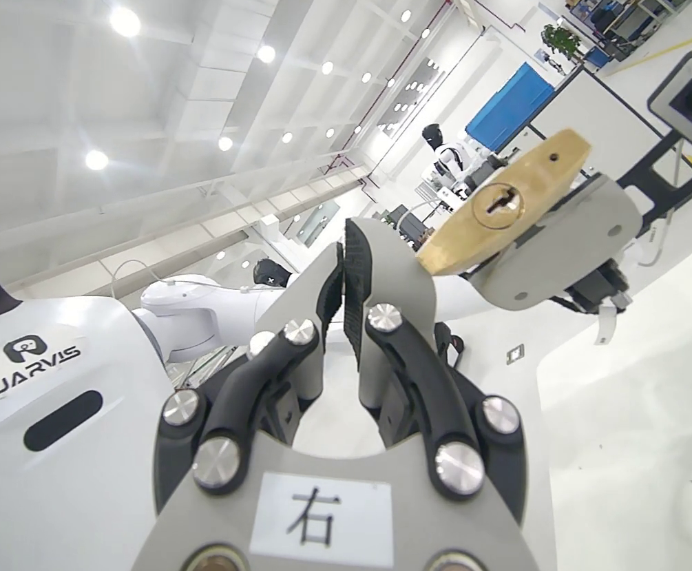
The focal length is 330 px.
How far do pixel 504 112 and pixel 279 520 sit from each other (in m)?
2.467

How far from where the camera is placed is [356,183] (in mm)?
6997

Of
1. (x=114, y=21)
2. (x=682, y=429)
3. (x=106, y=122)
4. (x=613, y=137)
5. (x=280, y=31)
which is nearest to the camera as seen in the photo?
(x=682, y=429)

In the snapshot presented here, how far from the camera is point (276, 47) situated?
3884 mm

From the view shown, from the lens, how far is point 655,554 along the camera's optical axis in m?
0.260

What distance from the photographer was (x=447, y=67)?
21.109ft

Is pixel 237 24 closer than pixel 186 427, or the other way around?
pixel 186 427

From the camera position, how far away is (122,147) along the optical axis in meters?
3.333

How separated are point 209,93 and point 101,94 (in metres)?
1.197

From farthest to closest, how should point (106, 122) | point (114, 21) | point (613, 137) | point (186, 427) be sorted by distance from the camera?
1. point (106, 122)
2. point (114, 21)
3. point (613, 137)
4. point (186, 427)

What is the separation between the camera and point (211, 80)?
3435 mm

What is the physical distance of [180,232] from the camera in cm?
482.5

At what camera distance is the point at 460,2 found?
5926 mm

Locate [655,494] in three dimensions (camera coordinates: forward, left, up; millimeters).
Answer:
(293, -268, -183)

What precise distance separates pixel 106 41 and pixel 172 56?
27.15 inches

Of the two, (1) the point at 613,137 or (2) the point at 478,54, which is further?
(2) the point at 478,54

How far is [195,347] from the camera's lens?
1.788 ft

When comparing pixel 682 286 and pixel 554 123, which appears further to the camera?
pixel 554 123

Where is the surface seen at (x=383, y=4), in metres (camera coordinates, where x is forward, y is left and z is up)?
(4.781, -0.687, 4.657)

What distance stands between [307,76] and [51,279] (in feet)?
14.894

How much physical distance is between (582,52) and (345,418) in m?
7.023

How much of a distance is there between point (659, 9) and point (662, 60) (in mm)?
1956

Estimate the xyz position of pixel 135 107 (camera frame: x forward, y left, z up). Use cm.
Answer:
(311.6, 224.6, 189.6)
